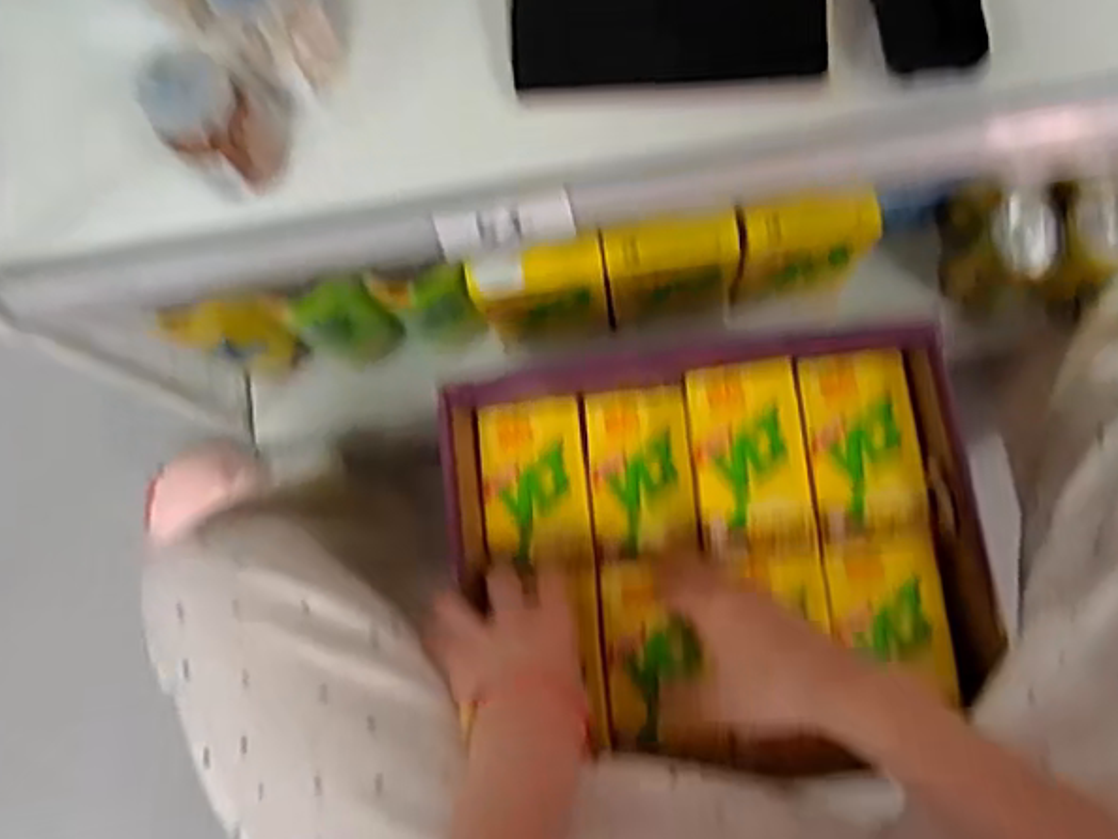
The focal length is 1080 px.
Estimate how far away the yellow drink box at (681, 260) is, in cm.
79.6
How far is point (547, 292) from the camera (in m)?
0.770
